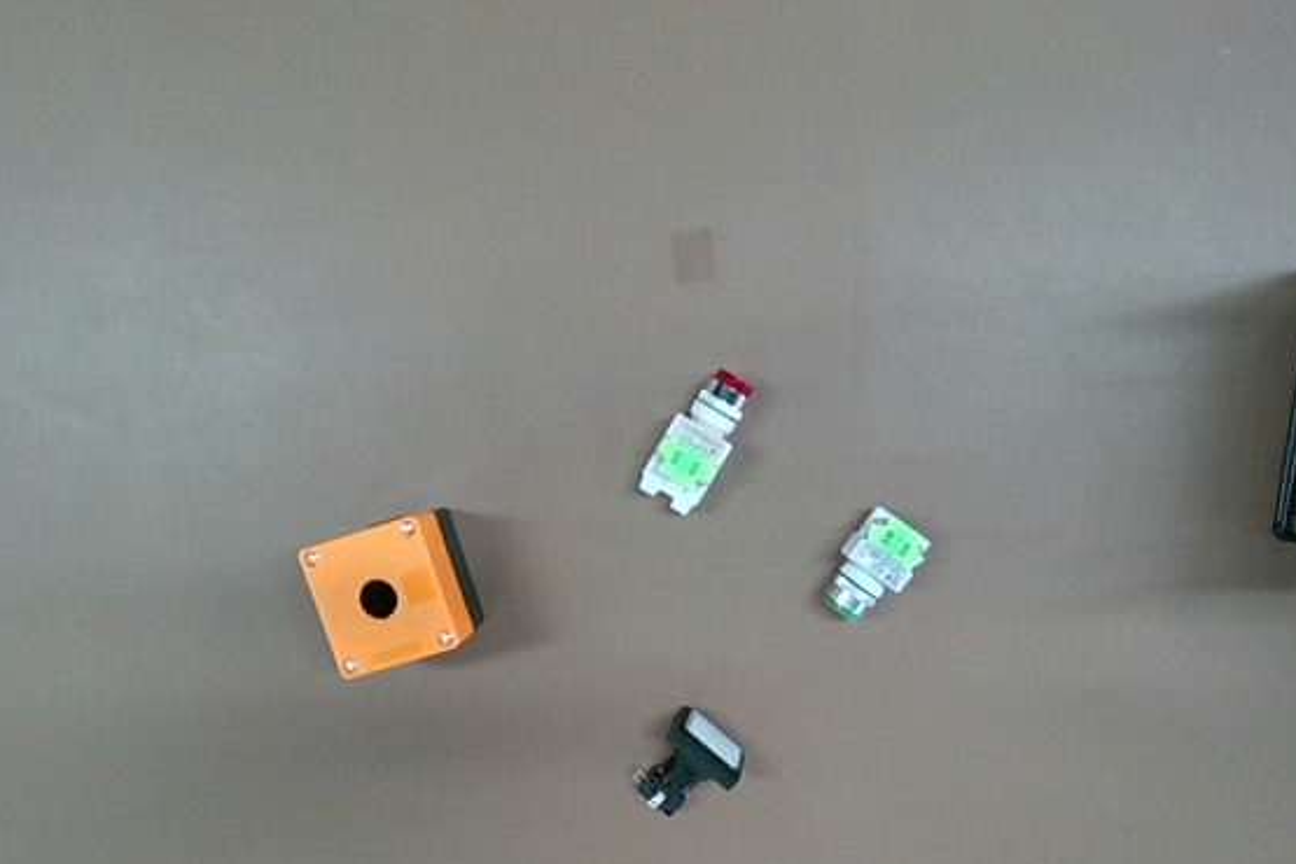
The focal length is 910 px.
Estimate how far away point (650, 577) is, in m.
0.552
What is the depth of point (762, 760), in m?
0.568
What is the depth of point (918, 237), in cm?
51.2
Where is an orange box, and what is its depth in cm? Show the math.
Position in the image: (388, 582)
Edge pixels: (321, 616), (468, 570)
Apparent size = sqrt((468 - 321)^2 + (616 - 570)^2) = 154 px
Real size: about 8.5 cm
Distance from the camera = focal length * real size / apparent size = 910 * 8.5 / 154 = 50.2 cm
